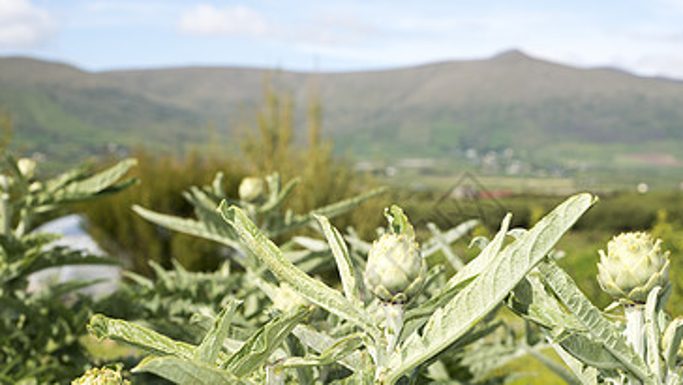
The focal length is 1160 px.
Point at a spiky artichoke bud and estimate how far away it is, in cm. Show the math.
Position in the image: (396, 261)
Edges: (393, 303), (398, 207)
Apparent size = √((398 − 393)² + (303 − 207)²) = 96 px
True size ≈ 9.9 cm
Depth = focal length × true size / apparent size = 1160 × 9.9 / 96 = 119.6 cm
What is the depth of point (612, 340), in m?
1.318
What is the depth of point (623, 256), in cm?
138.1
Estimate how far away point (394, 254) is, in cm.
119.6
